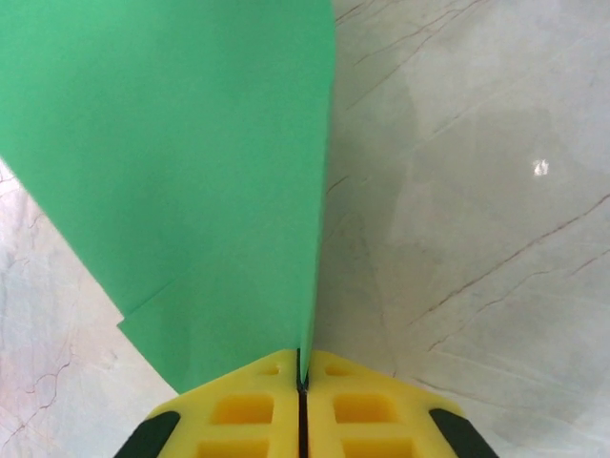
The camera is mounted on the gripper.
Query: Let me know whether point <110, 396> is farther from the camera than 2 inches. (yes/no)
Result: Yes.
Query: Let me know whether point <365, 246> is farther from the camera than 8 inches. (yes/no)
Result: No.
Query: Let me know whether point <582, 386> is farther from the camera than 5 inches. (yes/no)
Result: No.
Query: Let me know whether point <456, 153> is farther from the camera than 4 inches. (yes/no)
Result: No.
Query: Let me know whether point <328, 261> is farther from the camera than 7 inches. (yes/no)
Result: No.
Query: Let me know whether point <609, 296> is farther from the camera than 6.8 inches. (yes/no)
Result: No.
